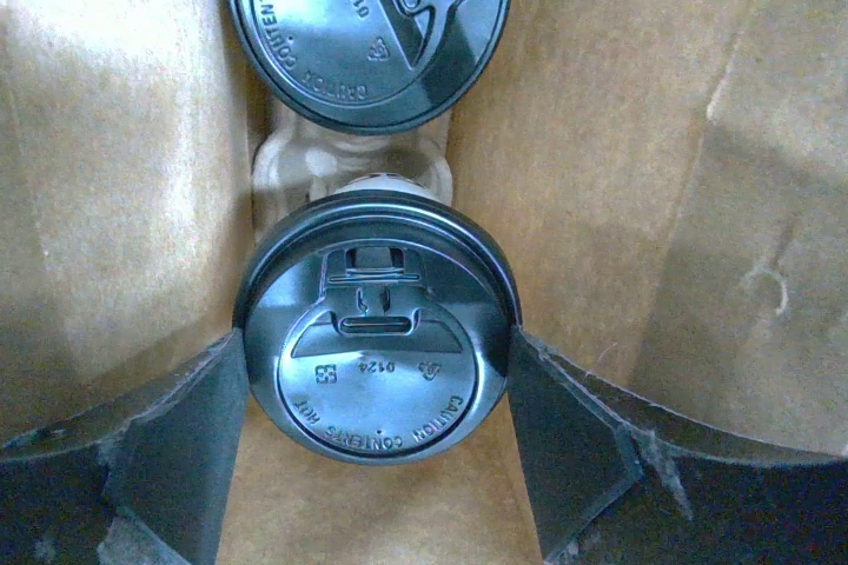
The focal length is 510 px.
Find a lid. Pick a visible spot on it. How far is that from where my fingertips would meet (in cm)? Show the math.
Where the fingertips would meet: at (378, 341), depth ~ 15.0 cm
Lid: at (377, 314), depth ~ 13.4 cm
Ahead = object depth - fingertip depth = 13.4 - 15.0 = -1.6 cm
Right of the fingertips ~ 0.0 cm
Down from the fingertips ~ -0.9 cm
Distance = sqrt(ahead**2 + right**2 + down**2) = sqrt((-1.6)**2 + 0.0**2 + (-0.9)**2) = 1.8 cm
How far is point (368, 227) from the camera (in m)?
0.135
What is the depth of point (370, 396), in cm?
13.8
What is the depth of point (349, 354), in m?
0.135
